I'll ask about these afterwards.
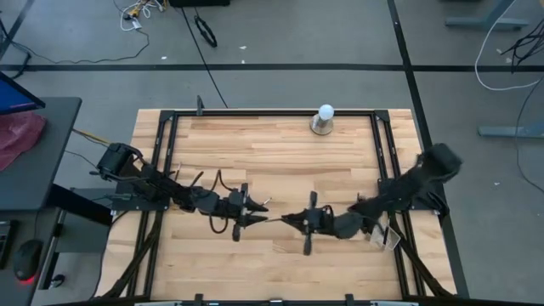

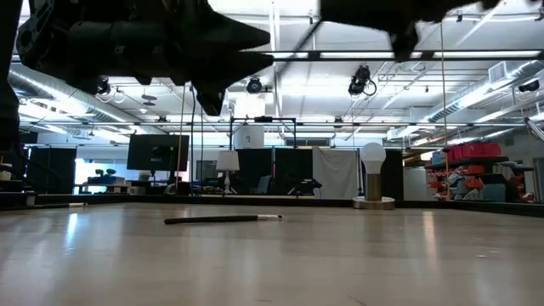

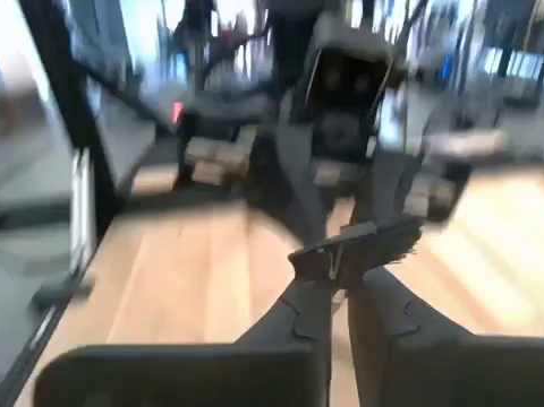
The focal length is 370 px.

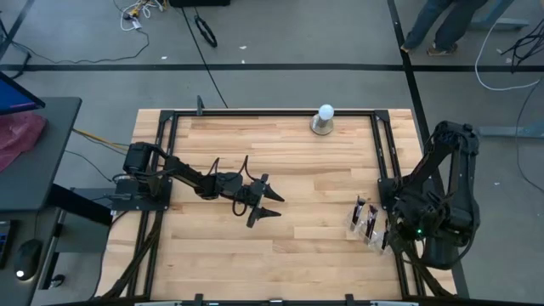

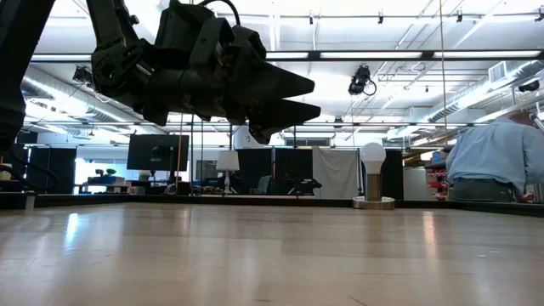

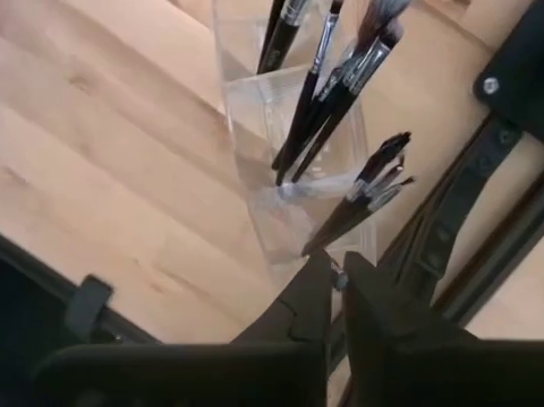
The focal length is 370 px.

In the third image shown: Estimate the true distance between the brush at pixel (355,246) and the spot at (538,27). 4770 millimeters.
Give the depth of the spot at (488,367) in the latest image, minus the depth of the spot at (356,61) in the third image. -169 millimeters.
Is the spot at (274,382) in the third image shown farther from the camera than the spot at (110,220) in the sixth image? No.
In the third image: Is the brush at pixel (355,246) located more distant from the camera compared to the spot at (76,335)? No.
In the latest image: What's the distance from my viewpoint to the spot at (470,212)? 257 millimeters.
